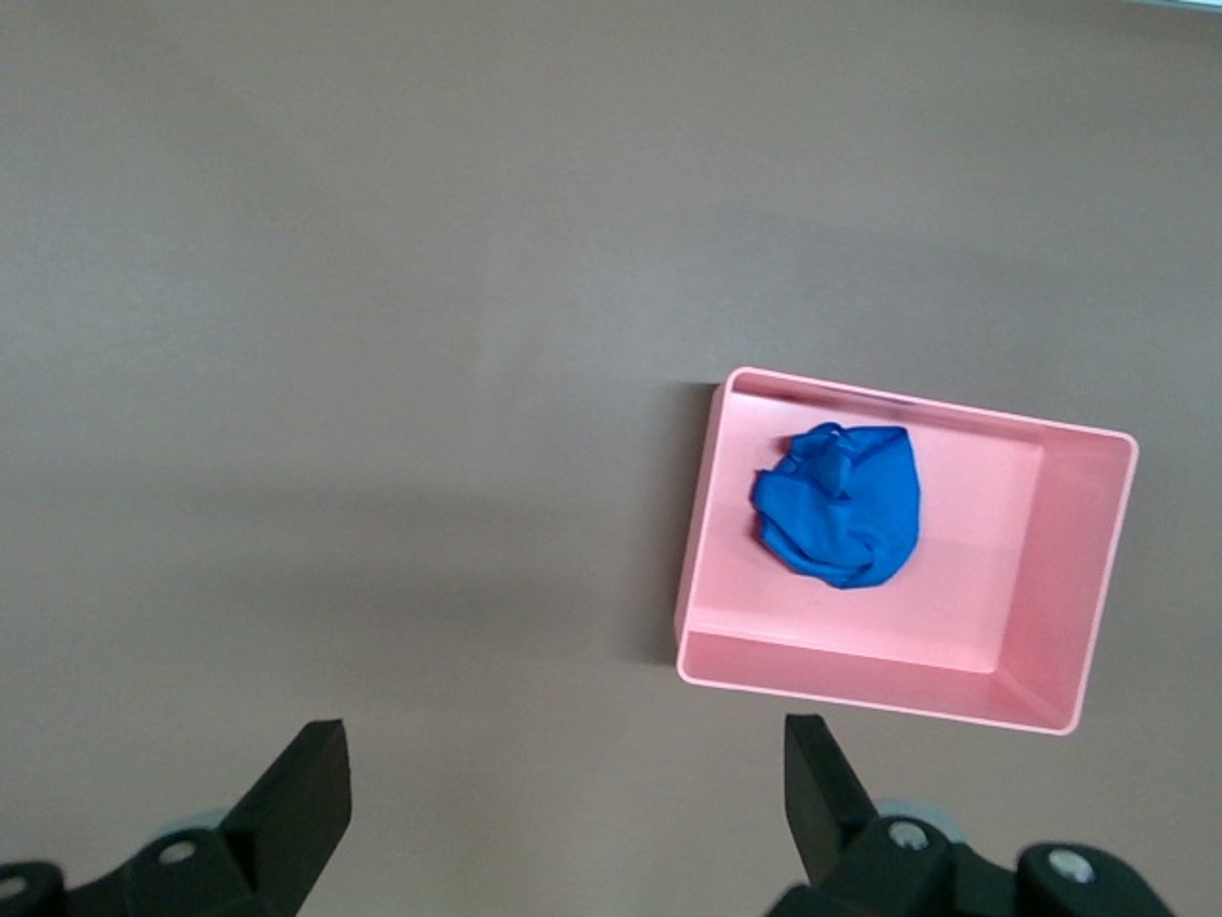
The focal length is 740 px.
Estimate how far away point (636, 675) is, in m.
0.664
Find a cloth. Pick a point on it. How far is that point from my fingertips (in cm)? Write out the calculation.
Where the fingertips would meet: pixel (566, 730), depth ~ 16.4 cm
Cloth: pixel (837, 507), depth ~ 59.9 cm
Ahead = object depth - fingertip depth = 59.9 - 16.4 = 43.5 cm
Right of the fingertips ~ 19.1 cm
Down from the fingertips ~ -2.3 cm
Total distance = sqrt(ahead**2 + right**2 + down**2) = sqrt(43.5**2 + 19.1**2 + (-2.3)**2) = 47.6 cm
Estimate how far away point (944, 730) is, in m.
0.681
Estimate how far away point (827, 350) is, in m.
0.645
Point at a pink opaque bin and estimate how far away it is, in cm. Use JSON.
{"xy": [978, 635], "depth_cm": 67.3}
